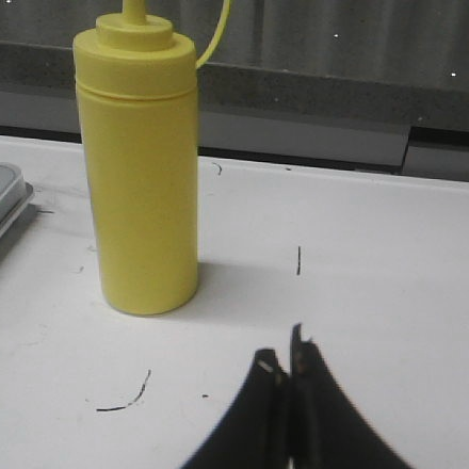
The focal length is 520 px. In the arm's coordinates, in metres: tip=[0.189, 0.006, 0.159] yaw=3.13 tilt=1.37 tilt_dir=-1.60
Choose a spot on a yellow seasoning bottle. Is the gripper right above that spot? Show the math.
Yellow seasoning bottle: pixel (143, 180)
Spot straight below the gripper: below the image
Offset right in the image ≈ -0.073 m
Offset up in the image ≈ 0.173 m
Image right, in the arm's axes = (cos(yaw), sin(yaw)) = (cos(3.13), sin(3.13)) = (-1.000, 0.012)
Image up, in the arm's axes = (-sin(yaw), cos(yaw)) = (-0.012, -1.000)
Move = offset right × image right + offset up × image up = -0.073 × (-1.000, 0.012) + 0.173 × (-0.012, -1.000) = (0.071, -0.174) m
Target = tip + move = (0.189, 0.006) + (0.071, -0.174) = (0.260, -0.168) m
Length of the move = √(0.071² + (-0.174)²) = 0.188 m
Lined up (within 0.02 m)? 0.188 ≥ 0.02, so no
